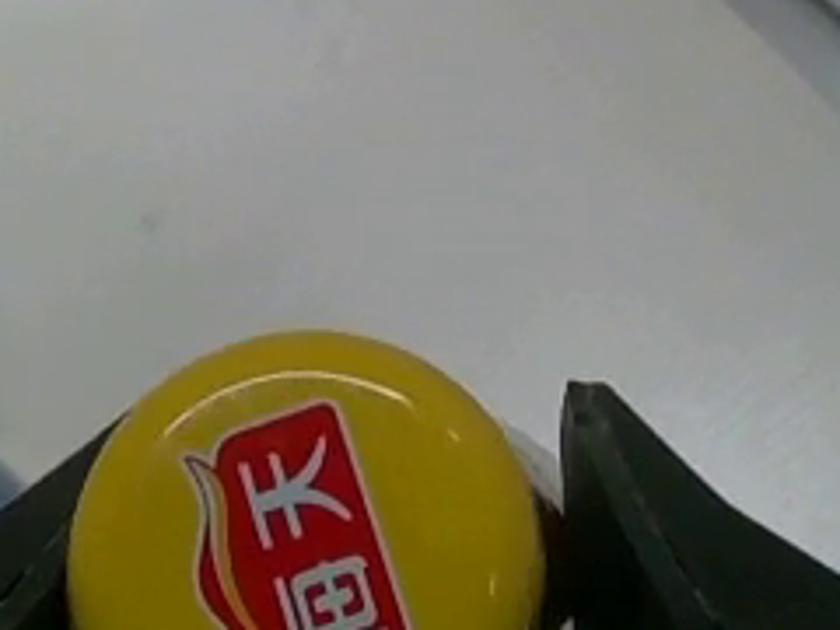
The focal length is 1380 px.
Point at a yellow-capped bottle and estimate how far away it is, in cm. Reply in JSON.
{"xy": [306, 537], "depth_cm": 9.9}
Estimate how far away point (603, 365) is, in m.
0.396
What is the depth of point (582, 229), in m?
0.416
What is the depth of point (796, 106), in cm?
42.3
